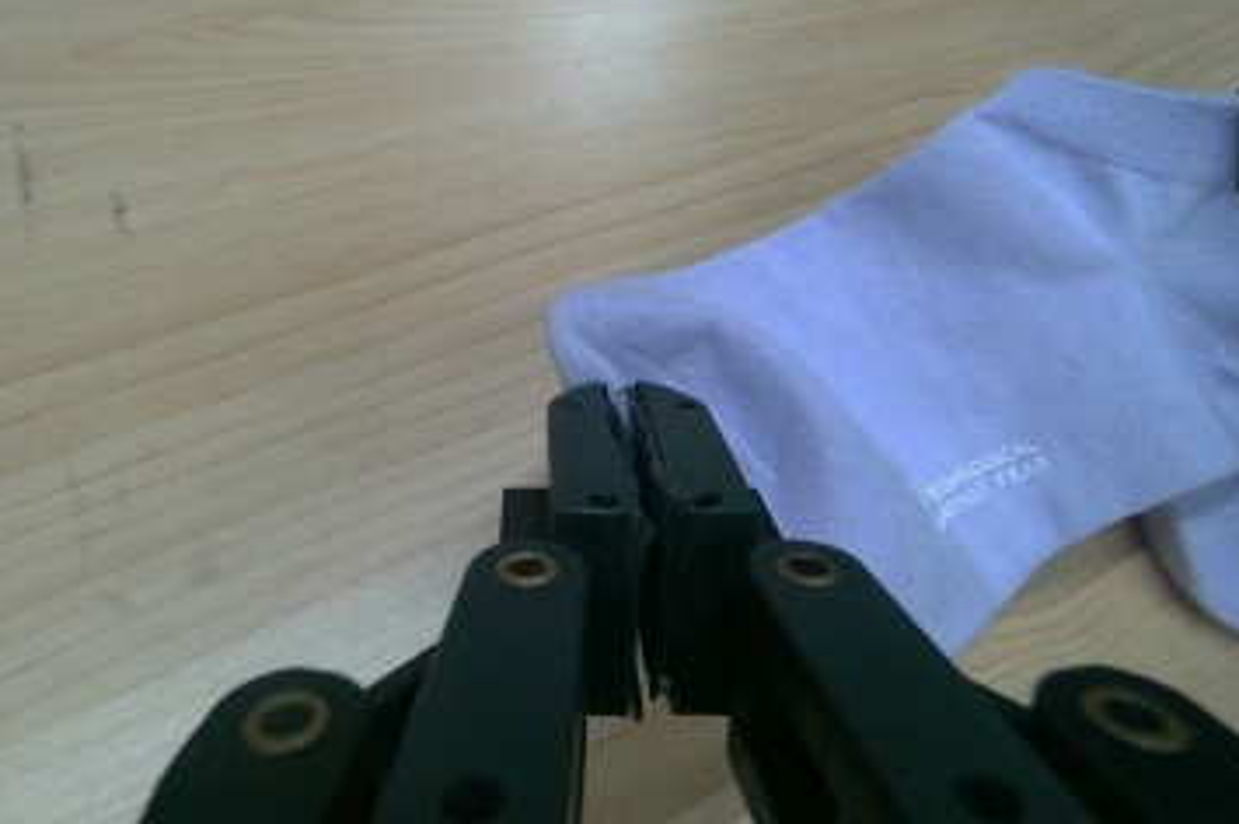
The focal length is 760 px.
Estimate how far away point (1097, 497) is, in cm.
14.6
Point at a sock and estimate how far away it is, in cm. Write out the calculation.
Location: (975, 357)
Opposite edges: (873, 180), (1050, 548)
Size in the image = sqrt((1050 - 873)^2 + (548 - 180)^2) = 408 px
Real size: about 8.2 cm
Distance from the camera = focal length * real size / size in the image = 760 * 8.2 / 408 = 15.3 cm
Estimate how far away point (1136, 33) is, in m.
0.28
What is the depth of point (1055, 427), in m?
0.15
